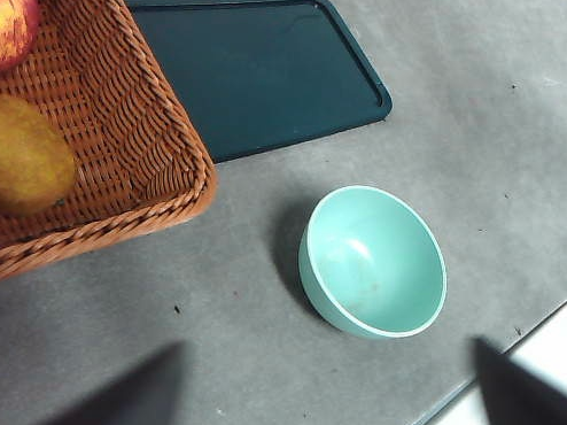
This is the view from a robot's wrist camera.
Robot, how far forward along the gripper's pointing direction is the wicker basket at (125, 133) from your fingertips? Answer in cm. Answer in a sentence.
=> The fingertips would draw even with the wicker basket at (125, 133) after a forward move of 25.4 cm.
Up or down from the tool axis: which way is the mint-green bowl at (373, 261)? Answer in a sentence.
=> In the gripper's frame, the vertical direction toward the mint-green bowl at (373, 261) is down.
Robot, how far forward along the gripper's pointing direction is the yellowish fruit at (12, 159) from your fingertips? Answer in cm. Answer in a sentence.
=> The fingertips would draw even with the yellowish fruit at (12, 159) after a forward move of 17.5 cm.
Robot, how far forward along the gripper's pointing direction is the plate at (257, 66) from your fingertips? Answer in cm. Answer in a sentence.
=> The fingertips would draw even with the plate at (257, 66) after a forward move of 39.7 cm.
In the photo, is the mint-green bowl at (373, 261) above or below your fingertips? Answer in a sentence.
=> In the photo, the mint-green bowl at (373, 261) is above the fingertips.
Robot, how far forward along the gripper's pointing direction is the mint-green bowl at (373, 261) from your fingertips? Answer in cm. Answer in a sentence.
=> The fingertips would draw even with the mint-green bowl at (373, 261) after a forward move of 30.2 cm.
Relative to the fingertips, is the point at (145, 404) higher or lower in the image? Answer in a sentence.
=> In the image, the point at (145, 404) appears lower than the fingertips.
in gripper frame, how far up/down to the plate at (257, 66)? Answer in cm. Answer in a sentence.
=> The gripper's vertical error to the plate at (257, 66), expressed in its own frame, is 4.2 cm up.
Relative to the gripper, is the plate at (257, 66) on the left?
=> Yes.
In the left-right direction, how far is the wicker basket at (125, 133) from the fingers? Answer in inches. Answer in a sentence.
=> For the fingers to line up with the wicker basket at (125, 133), the hand should shift 5.6 in left.
